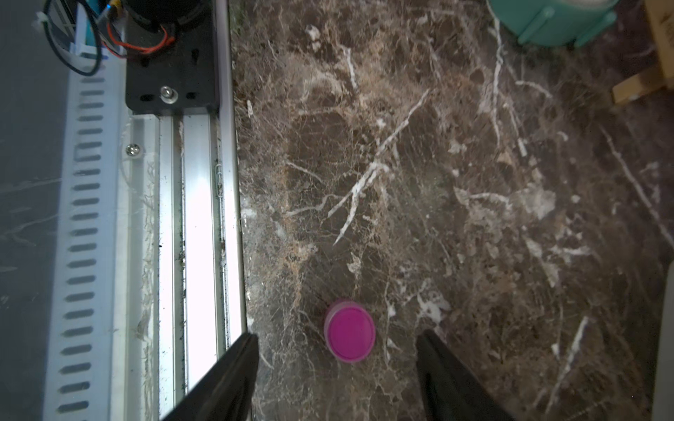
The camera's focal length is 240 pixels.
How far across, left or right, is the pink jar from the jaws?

It's 9 millimetres to the right.

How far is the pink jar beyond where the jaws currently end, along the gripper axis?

40 millimetres from the fingertips.

